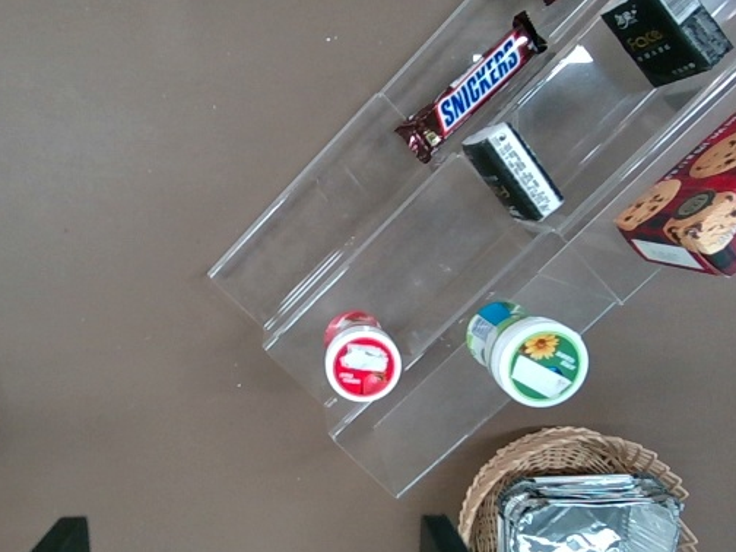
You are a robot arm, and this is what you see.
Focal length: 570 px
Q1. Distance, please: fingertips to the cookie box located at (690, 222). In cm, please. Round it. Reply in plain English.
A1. Straight-line range from the fingertips to the cookie box located at (690, 222): 32 cm.

